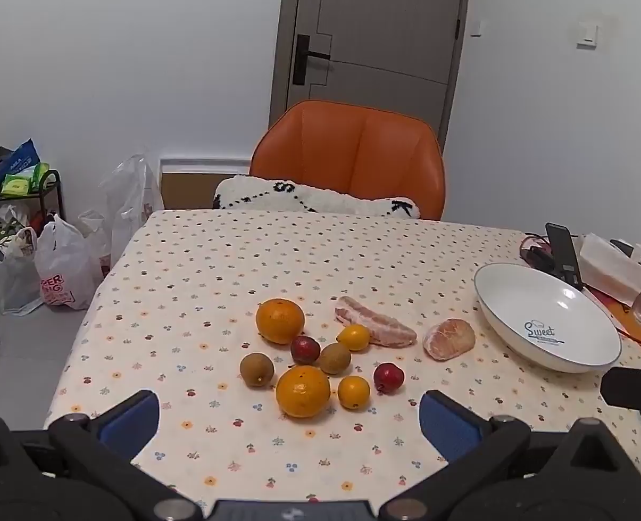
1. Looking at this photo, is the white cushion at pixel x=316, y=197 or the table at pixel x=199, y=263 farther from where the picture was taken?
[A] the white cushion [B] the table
A
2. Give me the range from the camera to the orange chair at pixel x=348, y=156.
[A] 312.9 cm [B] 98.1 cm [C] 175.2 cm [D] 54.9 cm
B
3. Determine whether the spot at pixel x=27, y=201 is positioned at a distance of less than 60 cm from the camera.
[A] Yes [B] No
B
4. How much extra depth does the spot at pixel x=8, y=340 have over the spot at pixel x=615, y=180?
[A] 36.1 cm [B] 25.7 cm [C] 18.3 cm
B
